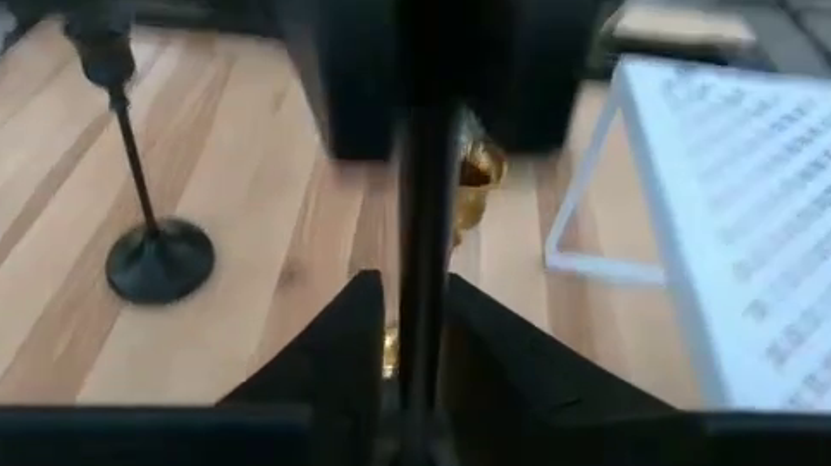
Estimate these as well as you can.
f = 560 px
[request] Suppose someone pokes the black holder at pixel (x=159, y=265) so it slides left in the picture; does it go toward the centre or away from the centre of the frame?
[reply] Away from the centre
[request] If the photo were rotated a quarter turn clockwise, would the black holder at pixel (x=159, y=265) end up nearer the top or bottom?
[reply] Top
